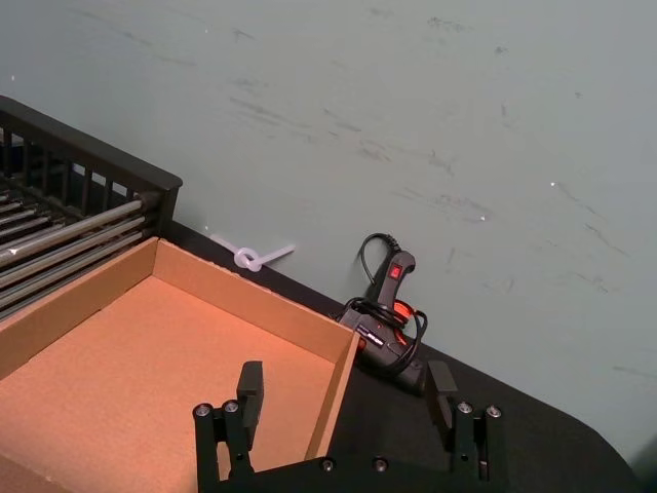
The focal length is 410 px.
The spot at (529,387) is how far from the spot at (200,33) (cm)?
48 centimeters.

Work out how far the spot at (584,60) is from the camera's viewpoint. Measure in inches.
12 inches.

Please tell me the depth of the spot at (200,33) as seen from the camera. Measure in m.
0.38 meters.

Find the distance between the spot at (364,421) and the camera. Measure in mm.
310 millimeters.

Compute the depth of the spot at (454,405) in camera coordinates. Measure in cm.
16 centimeters.

